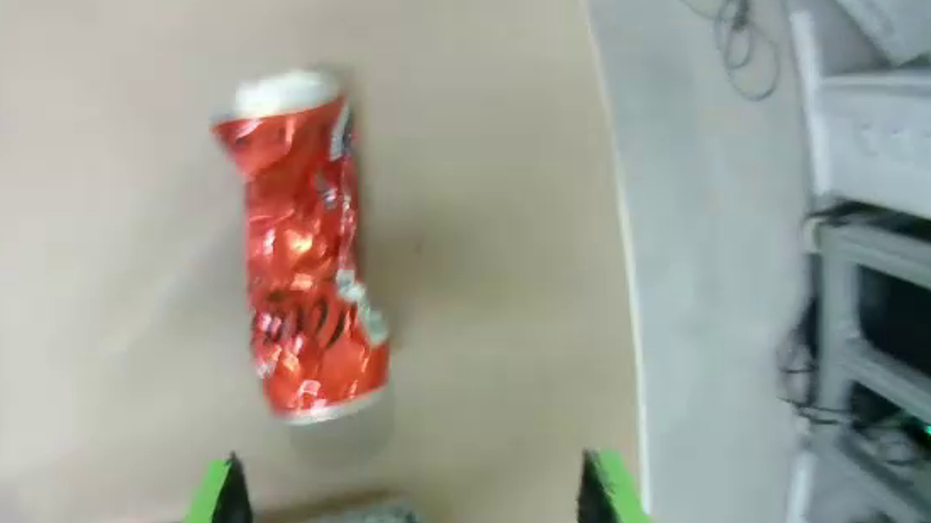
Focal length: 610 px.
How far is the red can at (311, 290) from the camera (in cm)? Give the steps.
Real size: about 12.8 cm
Edges: (275, 77), (333, 417)
Size in pixels = sqrt((333 - 275)^2 + (417 - 77)^2) = 345 px
Depth = focal length * real size / size in pixels = 610 * 12.8 / 345 = 22.6 cm
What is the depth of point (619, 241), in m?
0.272
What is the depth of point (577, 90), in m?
0.251
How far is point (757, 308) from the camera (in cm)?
123.7
